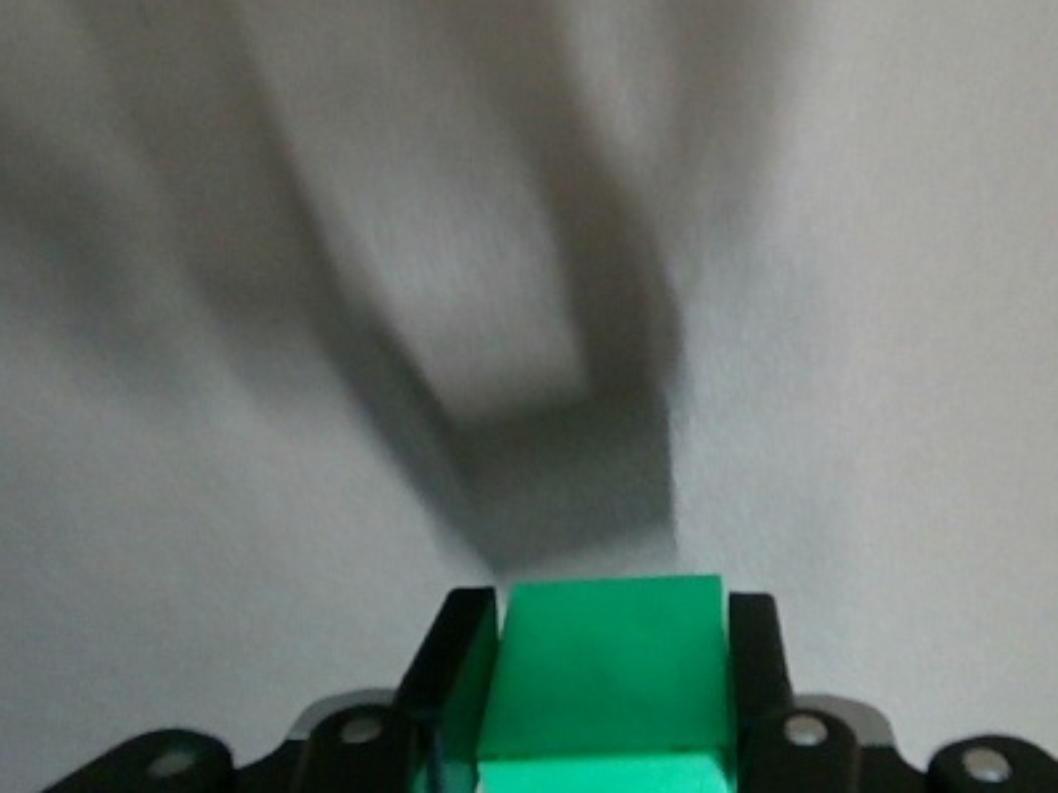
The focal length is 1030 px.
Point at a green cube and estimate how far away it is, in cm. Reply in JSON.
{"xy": [605, 738], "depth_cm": 12.6}
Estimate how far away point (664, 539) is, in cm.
19.7
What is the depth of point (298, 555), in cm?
18.6
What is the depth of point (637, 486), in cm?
19.0
